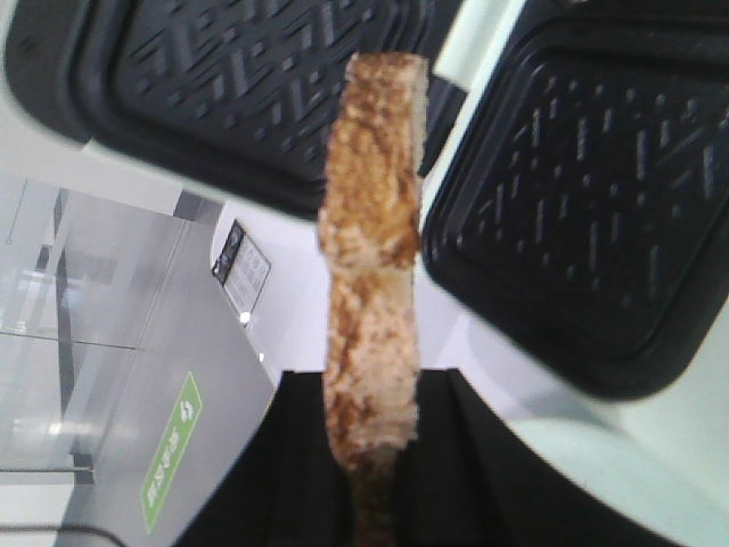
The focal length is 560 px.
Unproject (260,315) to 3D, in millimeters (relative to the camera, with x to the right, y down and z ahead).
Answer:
(-94, 51, 523)

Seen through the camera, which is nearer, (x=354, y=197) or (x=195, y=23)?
(x=354, y=197)

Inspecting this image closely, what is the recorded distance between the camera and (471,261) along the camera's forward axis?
249mm

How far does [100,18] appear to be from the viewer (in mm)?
214

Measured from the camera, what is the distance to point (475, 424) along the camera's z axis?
0.294ft

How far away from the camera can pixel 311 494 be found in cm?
7.8

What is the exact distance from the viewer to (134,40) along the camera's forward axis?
22.2 cm

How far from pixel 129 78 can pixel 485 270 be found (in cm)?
16.6

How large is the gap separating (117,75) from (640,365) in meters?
0.217

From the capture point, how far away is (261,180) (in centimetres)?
25.7

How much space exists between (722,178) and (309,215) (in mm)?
168

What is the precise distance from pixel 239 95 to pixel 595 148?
5.82 inches

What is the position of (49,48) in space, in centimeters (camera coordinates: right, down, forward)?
(-11.8, -8.0, 21.5)

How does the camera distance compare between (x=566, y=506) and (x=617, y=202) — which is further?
(x=617, y=202)

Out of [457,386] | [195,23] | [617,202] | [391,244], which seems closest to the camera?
[391,244]

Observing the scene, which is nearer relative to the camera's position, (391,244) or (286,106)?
(391,244)

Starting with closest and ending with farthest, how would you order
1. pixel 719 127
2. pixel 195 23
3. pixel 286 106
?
pixel 719 127
pixel 195 23
pixel 286 106

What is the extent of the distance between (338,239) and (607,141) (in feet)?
0.570

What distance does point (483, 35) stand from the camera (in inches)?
10.49

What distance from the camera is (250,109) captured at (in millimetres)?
248

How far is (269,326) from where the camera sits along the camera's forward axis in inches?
19.83

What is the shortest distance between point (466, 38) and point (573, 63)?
5.7 centimetres

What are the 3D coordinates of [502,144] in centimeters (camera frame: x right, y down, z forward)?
(6.4, -5.2, 25.2)
